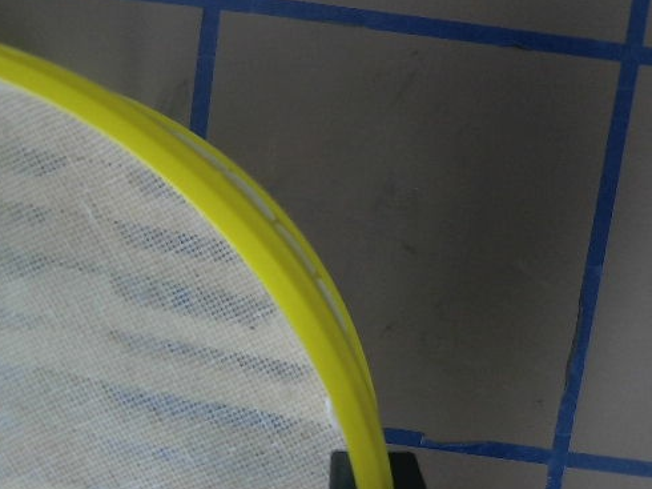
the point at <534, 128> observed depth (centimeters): 34.6
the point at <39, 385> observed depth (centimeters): 16.3
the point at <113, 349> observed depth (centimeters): 16.0
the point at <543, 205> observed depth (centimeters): 35.1
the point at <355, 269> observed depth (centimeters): 35.8
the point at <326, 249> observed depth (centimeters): 35.7
